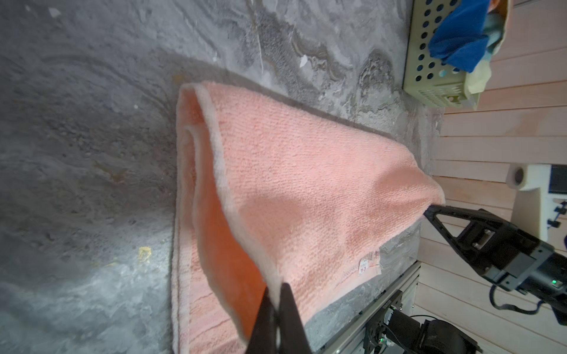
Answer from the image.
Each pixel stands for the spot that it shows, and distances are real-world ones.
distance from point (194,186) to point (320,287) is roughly 3.9 in
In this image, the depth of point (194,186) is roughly 5.0 in.
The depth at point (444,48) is 10.5 in.
